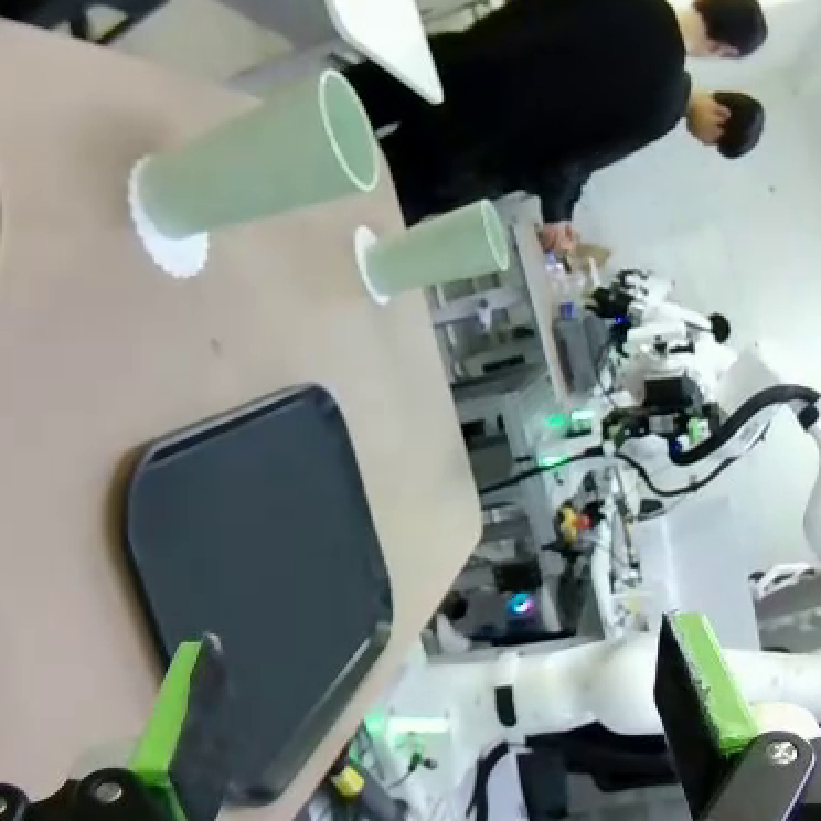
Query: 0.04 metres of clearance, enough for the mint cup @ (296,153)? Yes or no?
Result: no
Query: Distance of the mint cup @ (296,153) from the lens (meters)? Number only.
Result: 0.511
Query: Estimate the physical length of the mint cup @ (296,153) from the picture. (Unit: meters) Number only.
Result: 0.177
